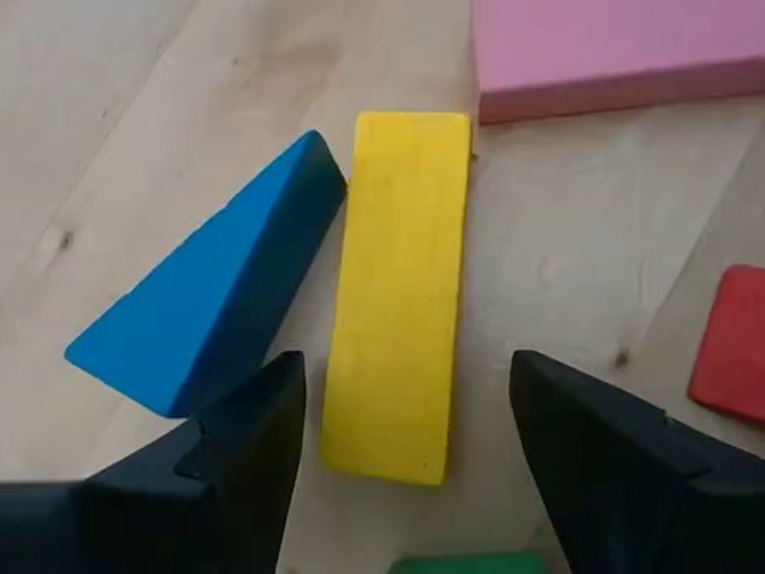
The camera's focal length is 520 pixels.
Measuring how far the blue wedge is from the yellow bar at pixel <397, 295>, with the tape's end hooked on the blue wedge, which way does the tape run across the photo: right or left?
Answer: right
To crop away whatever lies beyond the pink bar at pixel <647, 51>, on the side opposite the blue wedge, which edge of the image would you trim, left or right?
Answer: right
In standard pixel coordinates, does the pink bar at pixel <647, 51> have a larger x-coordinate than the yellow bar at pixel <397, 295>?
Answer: yes
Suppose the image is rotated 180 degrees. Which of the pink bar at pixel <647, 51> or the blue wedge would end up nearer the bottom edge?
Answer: the pink bar
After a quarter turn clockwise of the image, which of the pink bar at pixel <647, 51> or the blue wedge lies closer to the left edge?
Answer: the blue wedge
